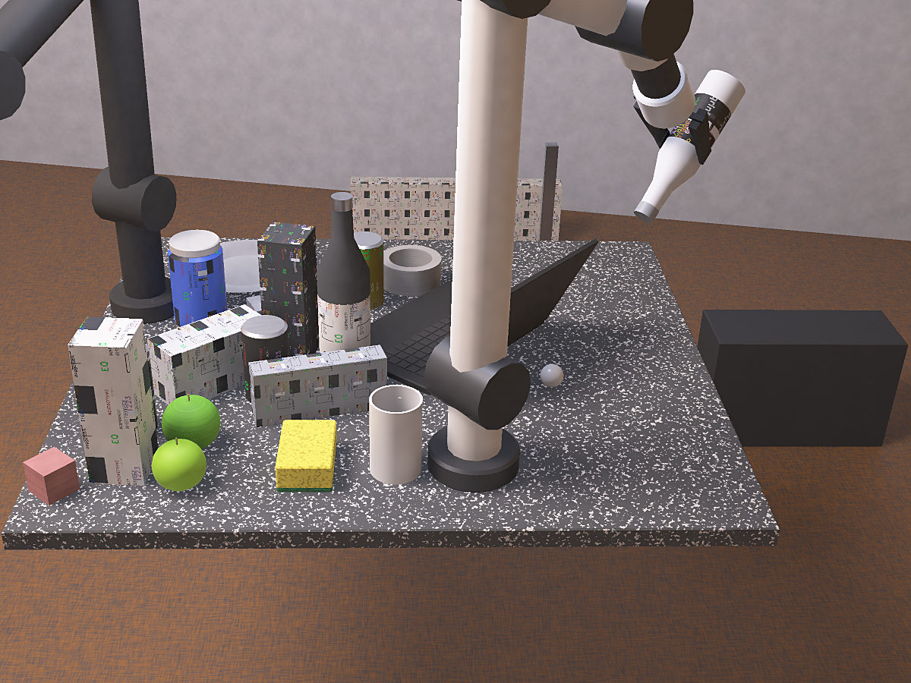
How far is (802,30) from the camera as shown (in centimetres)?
391.6

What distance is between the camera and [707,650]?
237.4 centimetres

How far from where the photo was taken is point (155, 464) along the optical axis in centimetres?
146.5

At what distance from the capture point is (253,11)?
13.724 ft

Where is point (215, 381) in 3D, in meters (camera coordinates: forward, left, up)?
(1.677, 0.351, -0.058)

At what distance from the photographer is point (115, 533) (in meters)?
1.42

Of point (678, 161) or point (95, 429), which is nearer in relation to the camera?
point (95, 429)

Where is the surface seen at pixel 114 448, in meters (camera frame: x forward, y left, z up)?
(1.470, 0.438, -0.137)

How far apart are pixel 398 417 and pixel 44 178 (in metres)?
3.47

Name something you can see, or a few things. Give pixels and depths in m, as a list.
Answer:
- sponge (306,456): 1.498 m

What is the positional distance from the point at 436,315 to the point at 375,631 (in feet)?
2.70

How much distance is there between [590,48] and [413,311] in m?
2.42

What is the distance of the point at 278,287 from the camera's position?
1.71m

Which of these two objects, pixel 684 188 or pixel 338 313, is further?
pixel 684 188

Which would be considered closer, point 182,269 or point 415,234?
point 182,269

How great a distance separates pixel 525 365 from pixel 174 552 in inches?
46.22

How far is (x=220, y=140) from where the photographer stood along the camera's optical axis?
4.45 m

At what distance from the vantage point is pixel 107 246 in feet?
13.04
